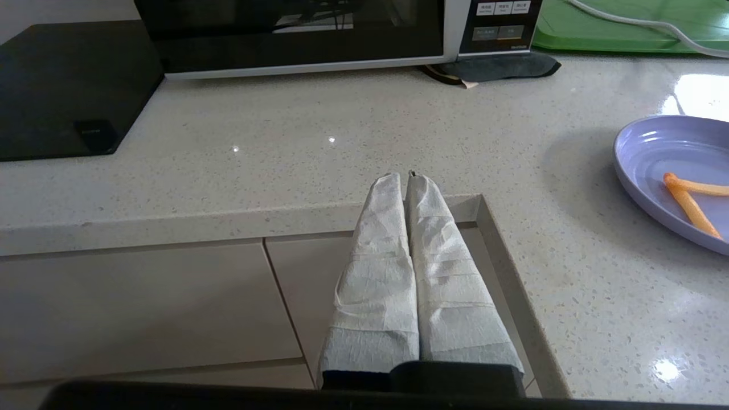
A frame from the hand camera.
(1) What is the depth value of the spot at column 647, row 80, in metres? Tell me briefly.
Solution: 0.509 m from the camera.
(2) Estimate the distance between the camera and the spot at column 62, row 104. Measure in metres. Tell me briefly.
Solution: Close to 0.475 m.
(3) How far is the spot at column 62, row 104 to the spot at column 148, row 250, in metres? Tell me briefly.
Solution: approx 0.298 m
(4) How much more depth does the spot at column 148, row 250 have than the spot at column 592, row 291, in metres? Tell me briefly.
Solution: I'd say 0.055 m.
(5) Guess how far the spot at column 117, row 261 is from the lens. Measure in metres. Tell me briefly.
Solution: 0.337 m.
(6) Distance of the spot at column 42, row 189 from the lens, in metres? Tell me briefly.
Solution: Depth: 0.365 m.
